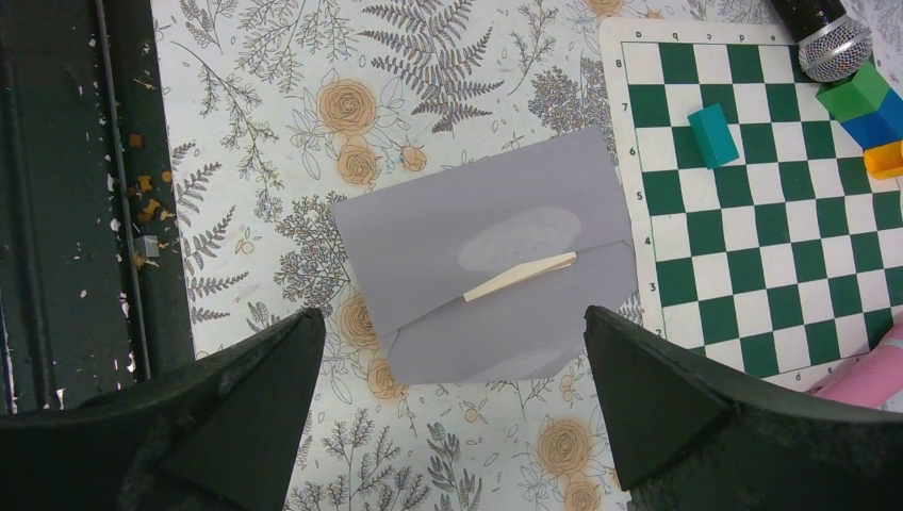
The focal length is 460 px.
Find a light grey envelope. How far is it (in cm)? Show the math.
Pixel: (525, 207)
Opposite edges: (467, 165), (530, 377)
Apparent size = √((530 − 467)² + (377 − 165)²) = 221 px
Actual size ≈ 16.1 cm
Distance from the camera = focal length × actual size ÷ apparent size = 460 × 16.1 ÷ 221 = 33.5 cm
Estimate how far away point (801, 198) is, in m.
0.419
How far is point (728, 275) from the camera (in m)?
0.390
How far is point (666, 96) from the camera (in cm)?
38.8
